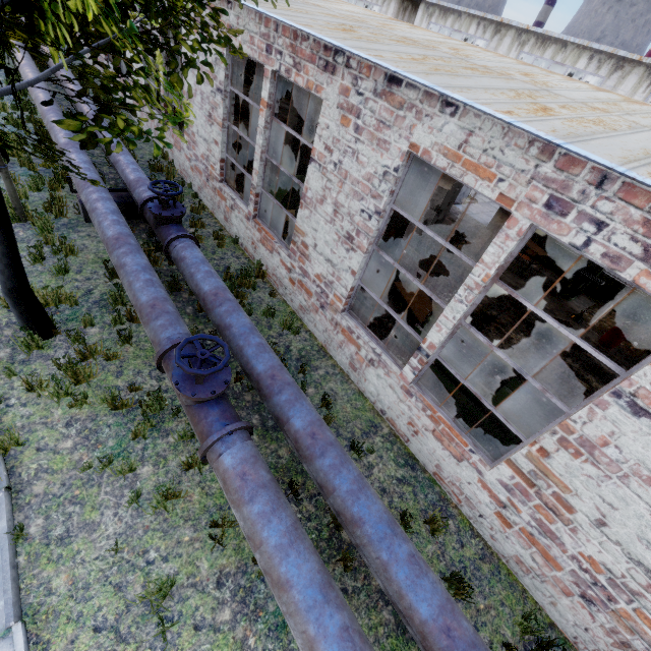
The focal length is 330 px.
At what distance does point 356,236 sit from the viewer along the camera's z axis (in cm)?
573

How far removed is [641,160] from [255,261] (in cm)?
755

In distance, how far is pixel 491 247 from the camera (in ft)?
13.2

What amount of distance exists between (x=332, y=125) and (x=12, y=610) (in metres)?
7.44

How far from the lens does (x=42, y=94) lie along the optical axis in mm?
9930

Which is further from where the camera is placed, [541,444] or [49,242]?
[49,242]

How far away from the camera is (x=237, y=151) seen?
14.2m

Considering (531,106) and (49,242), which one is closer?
(531,106)

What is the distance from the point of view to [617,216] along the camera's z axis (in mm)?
3070

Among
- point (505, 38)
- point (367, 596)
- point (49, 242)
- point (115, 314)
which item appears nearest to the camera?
point (367, 596)

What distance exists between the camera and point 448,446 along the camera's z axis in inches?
213

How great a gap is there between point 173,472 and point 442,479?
4414 millimetres

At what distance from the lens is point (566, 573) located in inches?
173

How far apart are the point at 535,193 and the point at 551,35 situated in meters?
24.9

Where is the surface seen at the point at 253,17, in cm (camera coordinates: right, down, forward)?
(-138, -593, 628)

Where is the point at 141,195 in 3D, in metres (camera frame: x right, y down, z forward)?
(-4.25, -3.01, 7.54)

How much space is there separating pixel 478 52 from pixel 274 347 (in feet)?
27.2

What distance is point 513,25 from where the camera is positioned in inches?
821

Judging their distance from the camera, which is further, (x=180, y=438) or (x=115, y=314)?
(x=115, y=314)

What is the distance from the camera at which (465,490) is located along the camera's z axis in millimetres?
5367

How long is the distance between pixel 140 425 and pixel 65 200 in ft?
22.6

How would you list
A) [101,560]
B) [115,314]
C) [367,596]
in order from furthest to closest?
1. [115,314]
2. [367,596]
3. [101,560]

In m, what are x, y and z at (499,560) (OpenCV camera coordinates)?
(2.76, 3.72, 5.15)
